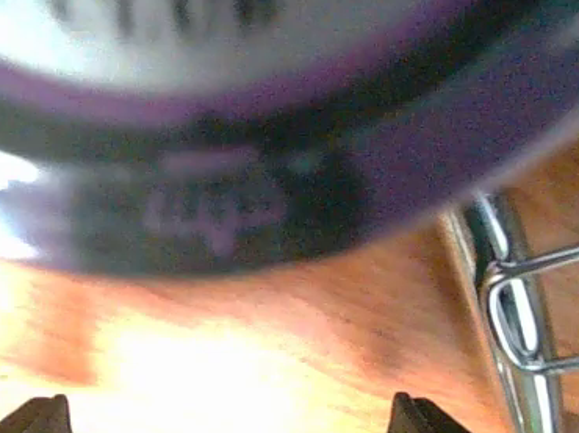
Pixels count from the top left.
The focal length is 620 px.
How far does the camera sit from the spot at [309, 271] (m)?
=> about 0.100m
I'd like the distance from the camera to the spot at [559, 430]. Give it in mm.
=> about 106mm
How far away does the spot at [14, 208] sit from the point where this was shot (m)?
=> about 0.083m
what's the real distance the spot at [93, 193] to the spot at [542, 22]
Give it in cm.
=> about 6.2cm
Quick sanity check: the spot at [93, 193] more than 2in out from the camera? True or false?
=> true
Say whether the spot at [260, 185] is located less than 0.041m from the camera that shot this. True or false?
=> false
